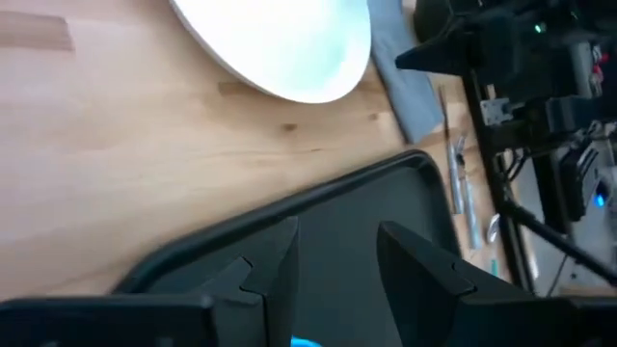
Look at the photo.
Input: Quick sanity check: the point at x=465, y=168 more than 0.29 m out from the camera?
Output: Yes
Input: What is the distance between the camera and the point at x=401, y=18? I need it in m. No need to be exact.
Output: 0.49
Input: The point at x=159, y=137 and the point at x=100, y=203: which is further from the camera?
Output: point at x=159, y=137
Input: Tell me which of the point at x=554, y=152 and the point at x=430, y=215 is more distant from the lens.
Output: point at x=554, y=152
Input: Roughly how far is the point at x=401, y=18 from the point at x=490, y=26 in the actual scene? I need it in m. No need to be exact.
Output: 0.26
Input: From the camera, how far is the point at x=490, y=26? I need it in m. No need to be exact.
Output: 0.26
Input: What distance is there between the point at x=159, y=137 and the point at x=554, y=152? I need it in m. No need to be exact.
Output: 0.97
